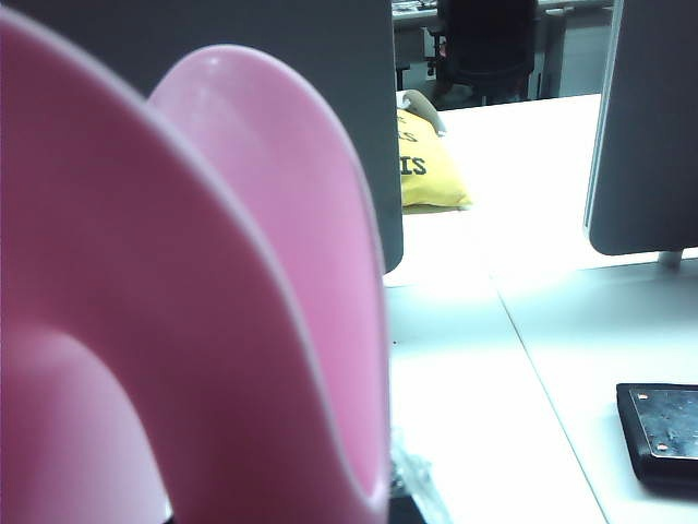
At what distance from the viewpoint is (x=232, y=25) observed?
0.421m

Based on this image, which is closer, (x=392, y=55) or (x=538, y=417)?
(x=538, y=417)

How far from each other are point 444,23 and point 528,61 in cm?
52.9

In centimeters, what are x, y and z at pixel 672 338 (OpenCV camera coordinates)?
(29.3, 7.2, 46.0)

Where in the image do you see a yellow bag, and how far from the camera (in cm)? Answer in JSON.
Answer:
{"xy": [426, 164], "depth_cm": 75.2}

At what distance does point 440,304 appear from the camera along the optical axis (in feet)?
1.787

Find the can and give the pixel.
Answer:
(187,306)

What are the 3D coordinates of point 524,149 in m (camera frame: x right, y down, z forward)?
(0.314, -0.207, 0.927)

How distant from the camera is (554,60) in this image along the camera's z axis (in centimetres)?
372.2

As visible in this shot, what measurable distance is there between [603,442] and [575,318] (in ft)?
0.504

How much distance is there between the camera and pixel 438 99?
3.778 m

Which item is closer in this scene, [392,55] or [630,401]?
[630,401]

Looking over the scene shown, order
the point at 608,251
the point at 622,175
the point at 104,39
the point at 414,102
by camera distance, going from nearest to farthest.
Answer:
the point at 104,39 → the point at 622,175 → the point at 608,251 → the point at 414,102

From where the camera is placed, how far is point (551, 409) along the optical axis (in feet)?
1.328

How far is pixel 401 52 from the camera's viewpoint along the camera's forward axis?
3672 mm

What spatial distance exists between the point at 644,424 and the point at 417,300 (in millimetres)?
254

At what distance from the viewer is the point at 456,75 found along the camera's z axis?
291.6 centimetres

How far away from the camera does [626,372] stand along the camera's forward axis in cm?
43.0

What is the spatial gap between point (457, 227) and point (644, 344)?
0.294 meters
